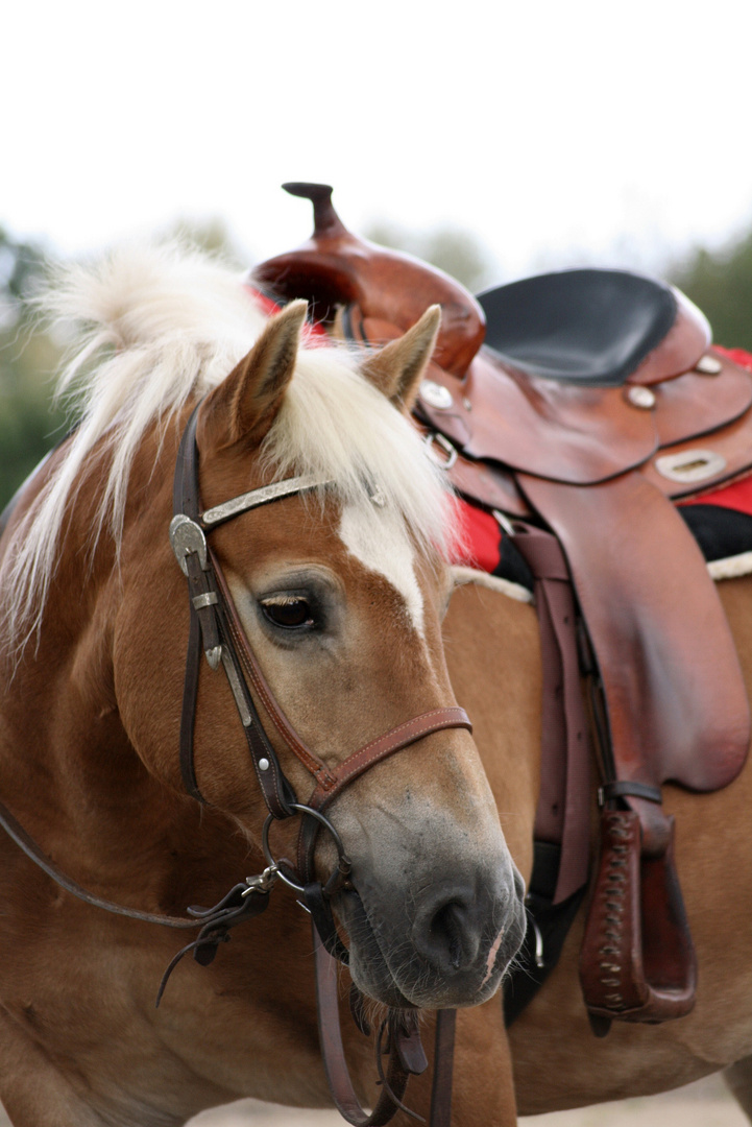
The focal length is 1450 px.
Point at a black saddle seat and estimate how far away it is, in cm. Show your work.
Position in the image: (579, 324)
Edge pixels: (486, 328), (676, 317)
Span in pixels = sqrt((676 - 486)^2 + (328 - 317)^2) = 190 px
Physical span: about 24.0 cm
Distance = focal length * physical span / span in pixels = 1450 * 24.0 / 190 = 183.2 cm
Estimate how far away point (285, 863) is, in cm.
116.6
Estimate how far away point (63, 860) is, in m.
1.356
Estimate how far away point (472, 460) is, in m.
1.491
